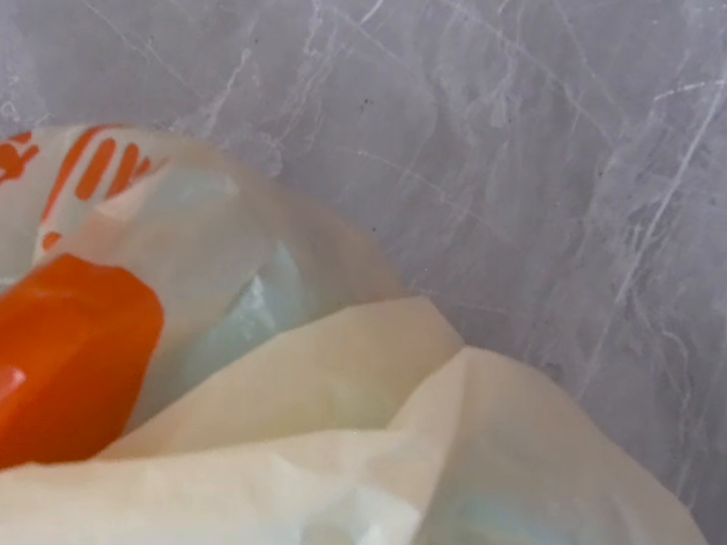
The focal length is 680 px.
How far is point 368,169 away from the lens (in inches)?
8.29

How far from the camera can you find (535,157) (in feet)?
0.69

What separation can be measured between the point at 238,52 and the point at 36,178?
129 mm

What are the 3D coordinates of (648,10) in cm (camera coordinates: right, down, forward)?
(8.0, -6.8, 21.7)

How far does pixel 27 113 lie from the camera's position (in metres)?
0.22

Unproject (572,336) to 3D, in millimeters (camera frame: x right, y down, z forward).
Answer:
(57, 18, 197)

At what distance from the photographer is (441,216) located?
20.6 cm

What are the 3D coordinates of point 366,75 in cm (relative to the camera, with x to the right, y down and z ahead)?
(-0.1, -5.5, 21.7)

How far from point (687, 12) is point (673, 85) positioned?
21mm

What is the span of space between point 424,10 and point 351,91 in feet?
0.10

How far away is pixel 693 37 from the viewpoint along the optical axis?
0.21m

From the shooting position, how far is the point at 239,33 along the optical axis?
223 mm

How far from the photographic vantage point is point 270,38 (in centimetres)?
22.2

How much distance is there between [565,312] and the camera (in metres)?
0.20

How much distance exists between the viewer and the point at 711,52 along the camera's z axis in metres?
0.21
